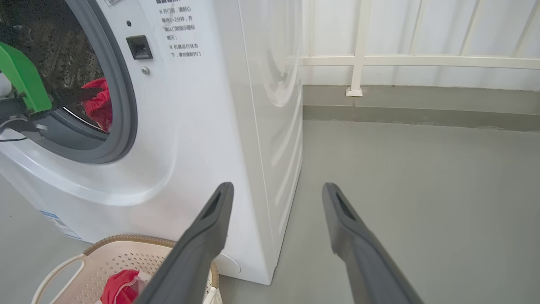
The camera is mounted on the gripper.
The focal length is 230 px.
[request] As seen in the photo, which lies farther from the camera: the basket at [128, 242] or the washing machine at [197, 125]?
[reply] the basket
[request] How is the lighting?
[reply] The scene is brightly and evenly lit.
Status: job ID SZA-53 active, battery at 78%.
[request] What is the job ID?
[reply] The job ID is SZA-53.
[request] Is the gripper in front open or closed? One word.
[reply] Open
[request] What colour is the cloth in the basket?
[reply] Red
